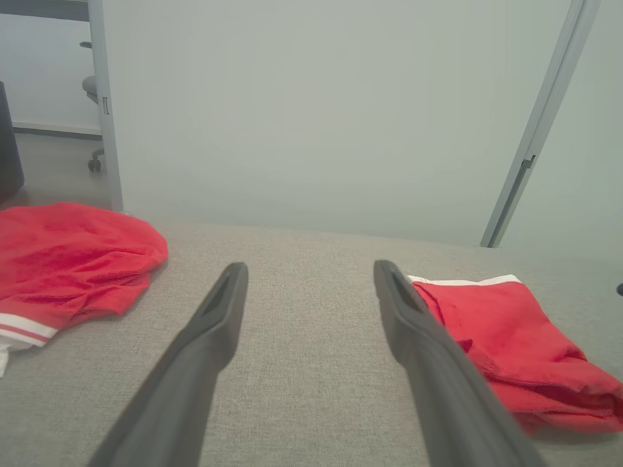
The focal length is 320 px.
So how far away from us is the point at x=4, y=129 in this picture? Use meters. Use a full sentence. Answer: The estimated depth of the point at x=4, y=129 from the camera is 1.346 meters.
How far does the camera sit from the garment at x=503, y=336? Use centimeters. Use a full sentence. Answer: The garment at x=503, y=336 sits 25.1 centimeters from the camera.
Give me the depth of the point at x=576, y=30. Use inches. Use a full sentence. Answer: The distance between the lens and the point at x=576, y=30 is 27.0 inches.
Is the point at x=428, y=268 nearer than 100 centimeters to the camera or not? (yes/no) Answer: yes
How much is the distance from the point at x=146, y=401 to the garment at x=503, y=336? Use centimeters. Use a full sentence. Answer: The direct distance between the point at x=146, y=401 and the garment at x=503, y=336 works out to 27.4 centimeters.
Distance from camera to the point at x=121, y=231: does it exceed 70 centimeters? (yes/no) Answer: no
